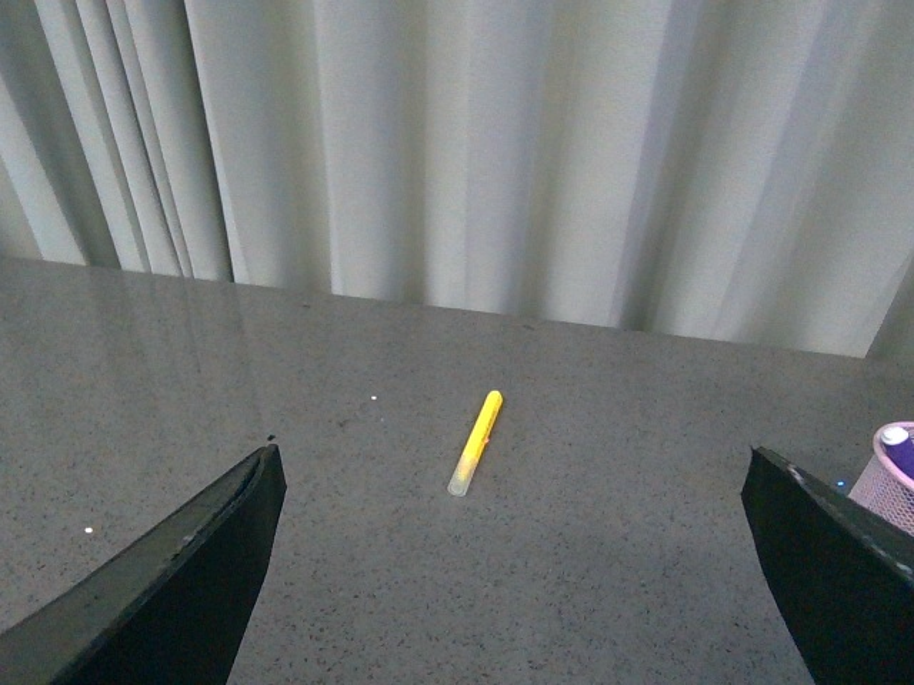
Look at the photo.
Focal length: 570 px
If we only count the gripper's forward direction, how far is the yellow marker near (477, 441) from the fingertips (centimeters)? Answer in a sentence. The yellow marker near (477, 441) lies ahead of the gripper tips, along the gripper axis, by 31 cm.
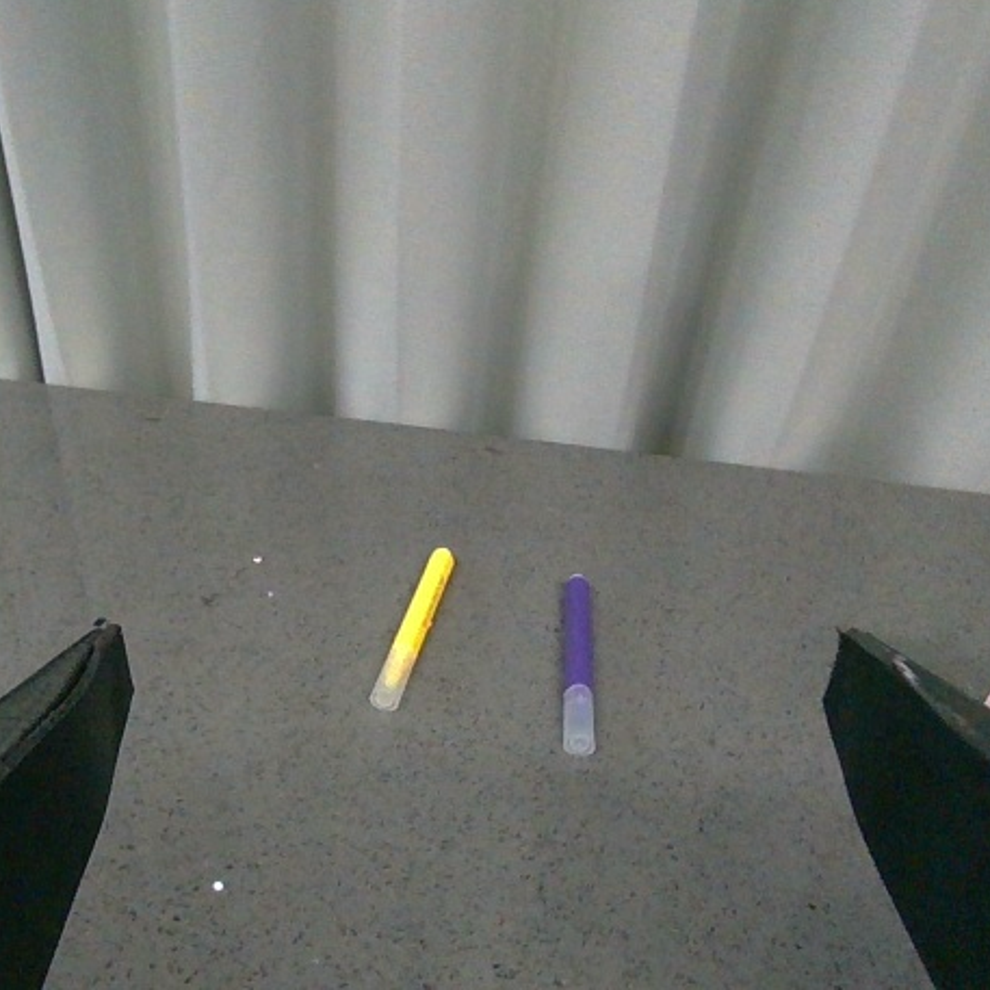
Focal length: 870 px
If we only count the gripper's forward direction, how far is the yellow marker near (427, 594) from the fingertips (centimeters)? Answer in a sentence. The yellow marker near (427, 594) lies ahead of the gripper tips, along the gripper axis, by 33 cm.
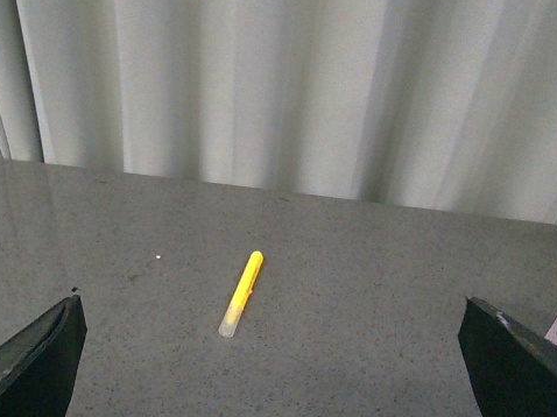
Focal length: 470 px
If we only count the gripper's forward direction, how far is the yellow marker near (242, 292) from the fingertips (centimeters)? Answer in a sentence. The yellow marker near (242, 292) lies ahead of the gripper tips, along the gripper axis, by 31 cm.
